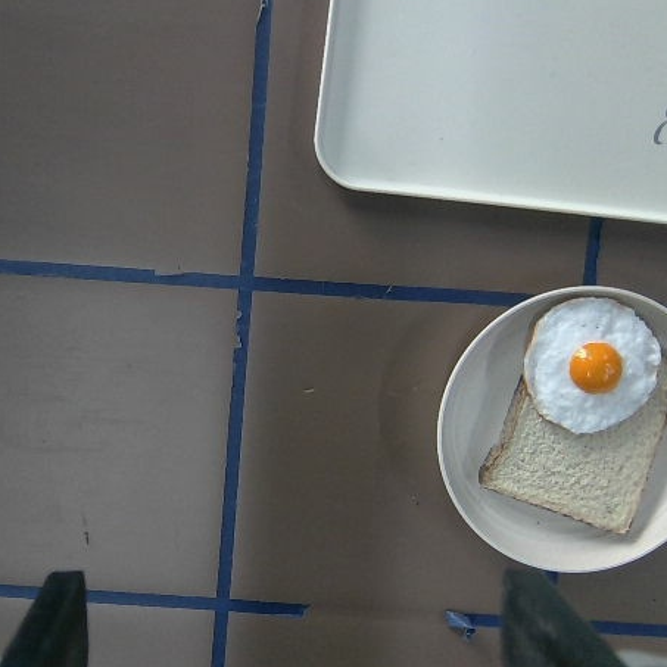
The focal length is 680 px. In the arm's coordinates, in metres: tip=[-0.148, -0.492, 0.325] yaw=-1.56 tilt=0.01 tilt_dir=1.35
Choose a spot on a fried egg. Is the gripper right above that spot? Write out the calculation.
Fried egg: at (592, 355)
Where the gripper would land: (256, 375)
Offset right in the picture ≈ 0.221 m
Offset up in the picture ≈ 0.016 m
Picture right, in the arm's axes = (cos(yaw), sin(yaw)) = (cos(-1.56), sin(-1.56)) = (0.011, -1.000)
Picture up, in the arm's axes = (-sin(yaw), cos(yaw)) = (1.000, 0.011)
Move = offset right × picture right + offset up × picture up = 0.221 × (0.011, -1.000) + 0.016 × (1.000, 0.011) = (0.018, -0.221) m
Target = tip + move = (-0.148, -0.492) + (0.018, -0.221) = (-0.130, -0.713) m
Length of the move = √(0.018² + (-0.221)²) = 0.222 m
Lined up (within 0.02 m)? 0.222 ≥ 0.02, so no
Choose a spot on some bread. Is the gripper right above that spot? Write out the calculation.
Bread: at (582, 476)
Where the gripper would land: (256, 375)
Offset right in the picture ≈ 0.224 m
Offset up in the picture ≈ -0.070 m
Picture right, in the arm's axes = (cos(yaw), sin(yaw)) = (cos(-1.56), sin(-1.56)) = (0.011, -1.000)
Picture up, in the arm's axes = (-sin(yaw), cos(yaw)) = (1.000, 0.011)
Move = offset right × picture right + offset up × picture up = 0.224 × (0.011, -1.000) + (-0.070) × (1.000, 0.011) = (-0.068, -0.225) m
Target = tip + move = (-0.148, -0.492) + (-0.068, -0.225) = (-0.216, -0.717) m
Length of the move = √((-0.068)² + (-0.225)²) = 0.235 m
Lined up (within 0.02 m)? 0.235 ≥ 0.02, so no
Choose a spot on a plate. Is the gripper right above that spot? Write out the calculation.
Plate: at (536, 538)
Where the gripper would land: (256, 375)
Offset right in the picture ≈ 0.198 m
Offset up in the picture ≈ -0.117 m
Picture right, in the arm's axes = (cos(yaw), sin(yaw)) = (cos(-1.56), sin(-1.56)) = (0.011, -1.000)
Picture up, in the arm's axes = (-sin(yaw), cos(yaw)) = (1.000, 0.011)
Move = offset right × picture right + offset up × picture up = 0.198 × (0.011, -1.000) + (-0.117) × (1.000, 0.011) = (-0.115, -0.199) m
Target = tip + move = (-0.148, -0.492) + (-0.115, -0.199) = (-0.263, -0.691) m
Length of the move = √((-0.115)² + (-0.199)²) = 0.230 m
Lined up (within 0.02 m)? 0.230 ≥ 0.02, so no
